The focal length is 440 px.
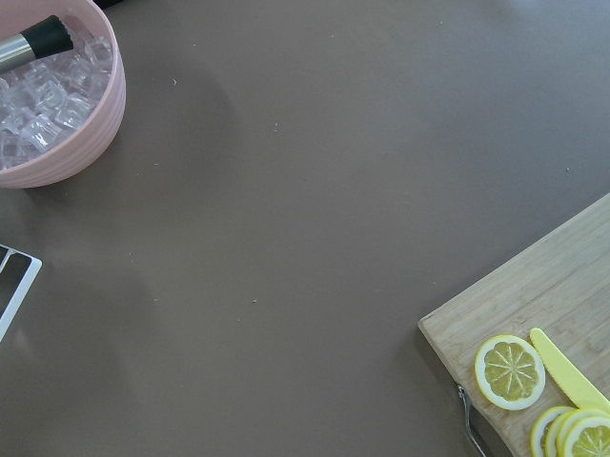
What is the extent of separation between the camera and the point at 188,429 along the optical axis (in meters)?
0.37

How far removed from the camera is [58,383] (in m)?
0.38

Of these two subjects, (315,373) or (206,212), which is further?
(206,212)

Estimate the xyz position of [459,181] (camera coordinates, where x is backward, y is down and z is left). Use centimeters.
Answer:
(-43.9, -4.9, -15.3)

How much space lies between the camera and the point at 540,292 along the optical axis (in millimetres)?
389

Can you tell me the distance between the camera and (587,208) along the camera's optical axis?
1.367 feet

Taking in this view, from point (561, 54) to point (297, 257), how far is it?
368mm

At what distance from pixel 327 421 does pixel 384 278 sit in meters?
0.13

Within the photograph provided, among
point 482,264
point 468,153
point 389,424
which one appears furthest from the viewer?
point 468,153

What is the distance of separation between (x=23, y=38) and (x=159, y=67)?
13.0 centimetres

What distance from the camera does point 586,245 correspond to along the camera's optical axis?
1.320ft

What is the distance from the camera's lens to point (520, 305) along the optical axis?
386mm

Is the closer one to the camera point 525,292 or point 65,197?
point 525,292

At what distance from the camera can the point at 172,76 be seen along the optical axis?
0.48 m

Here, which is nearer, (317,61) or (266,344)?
(266,344)

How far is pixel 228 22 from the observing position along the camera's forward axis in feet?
1.64

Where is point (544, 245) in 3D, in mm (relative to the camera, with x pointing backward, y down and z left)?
(-403, 13, -218)

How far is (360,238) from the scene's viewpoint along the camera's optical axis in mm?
422

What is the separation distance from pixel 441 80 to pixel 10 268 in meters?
0.47

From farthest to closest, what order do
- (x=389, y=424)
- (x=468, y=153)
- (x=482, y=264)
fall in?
(x=468, y=153) → (x=482, y=264) → (x=389, y=424)

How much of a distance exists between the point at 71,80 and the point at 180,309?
23.3 cm

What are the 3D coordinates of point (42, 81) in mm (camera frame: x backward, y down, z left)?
(-404, -137, 241)

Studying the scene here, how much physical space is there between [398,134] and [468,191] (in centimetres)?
9.0
